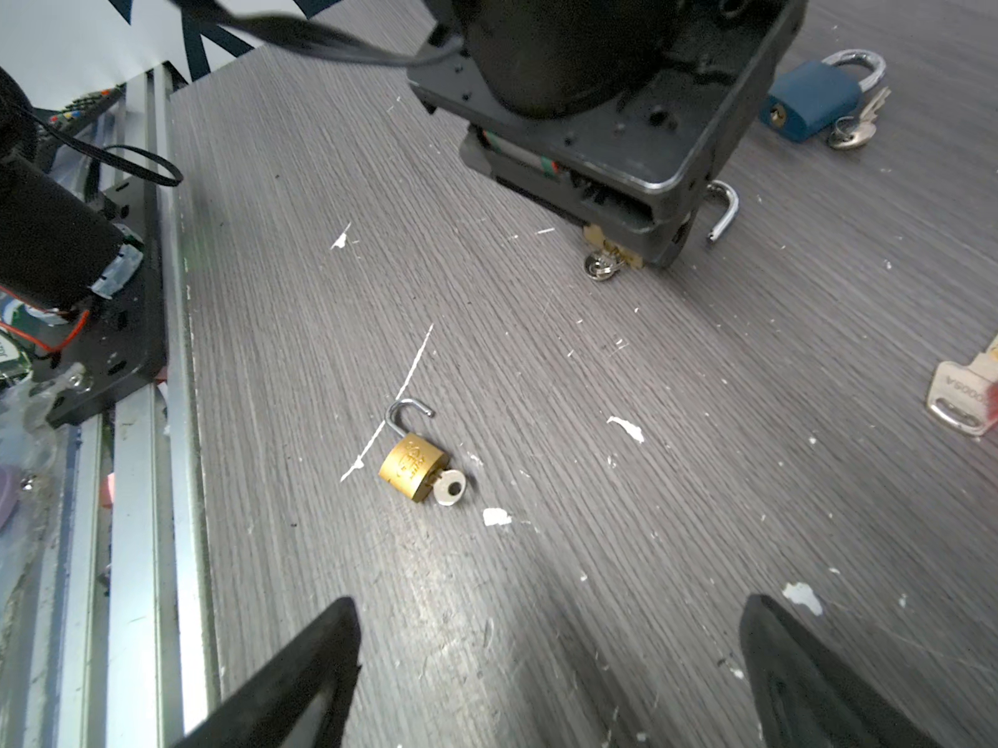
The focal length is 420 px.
<question>Someone faces the lens and wants the small brass padlock located at <416, 460>. Starting from the silver key located at <969, 398>, which way should they reach, their right or left?</question>
<answer>Right.</answer>
<question>If you were aiming the camera, would you swing it right or left to put the silver key located at <969, 398> dead centre?</question>
<answer>Right.</answer>
